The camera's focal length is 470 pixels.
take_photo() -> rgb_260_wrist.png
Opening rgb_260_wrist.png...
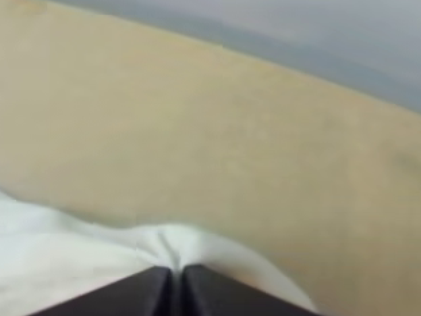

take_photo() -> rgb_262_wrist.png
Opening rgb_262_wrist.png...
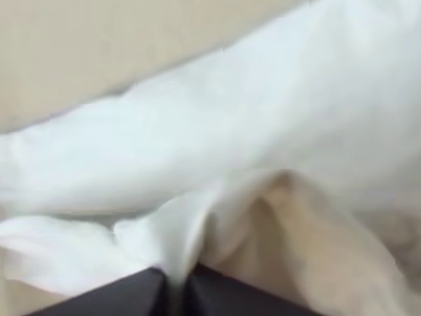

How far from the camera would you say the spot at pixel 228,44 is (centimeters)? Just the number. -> 24.9
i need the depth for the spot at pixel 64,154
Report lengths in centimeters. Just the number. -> 40.3
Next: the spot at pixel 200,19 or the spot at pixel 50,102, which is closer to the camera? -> spot at pixel 200,19
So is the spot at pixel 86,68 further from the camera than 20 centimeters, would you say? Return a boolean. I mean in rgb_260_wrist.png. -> True
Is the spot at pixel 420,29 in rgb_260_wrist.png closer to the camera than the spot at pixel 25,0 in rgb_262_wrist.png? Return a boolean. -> True
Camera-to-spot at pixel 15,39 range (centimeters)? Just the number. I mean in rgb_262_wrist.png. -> 50.6
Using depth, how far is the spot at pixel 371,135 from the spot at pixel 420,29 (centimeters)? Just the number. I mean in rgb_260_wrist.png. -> 9.2
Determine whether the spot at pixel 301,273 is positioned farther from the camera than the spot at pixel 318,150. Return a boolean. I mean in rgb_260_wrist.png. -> False
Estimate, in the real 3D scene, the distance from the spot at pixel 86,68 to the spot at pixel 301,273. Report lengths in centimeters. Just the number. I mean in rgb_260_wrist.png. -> 19.1
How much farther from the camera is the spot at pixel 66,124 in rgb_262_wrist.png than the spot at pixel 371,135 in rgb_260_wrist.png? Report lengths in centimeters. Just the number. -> 11.7
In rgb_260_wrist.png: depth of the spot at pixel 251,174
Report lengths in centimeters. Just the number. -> 25.7
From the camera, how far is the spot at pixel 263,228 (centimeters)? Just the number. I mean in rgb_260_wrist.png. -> 24.1
